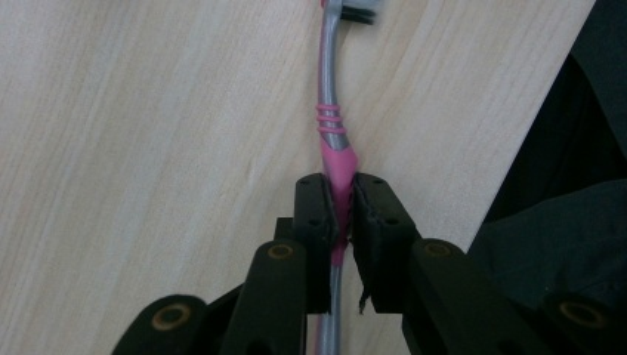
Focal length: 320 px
* **the toothbrush at pixel 330,126 camera depth:** 9.7 cm
* **point 34,126 distance from lens:** 11.3 cm
* **measured distance point 55,301 to the toothbrush at pixel 330,126:** 12.3 cm
* **point 329,110 depth value:** 9.8 cm
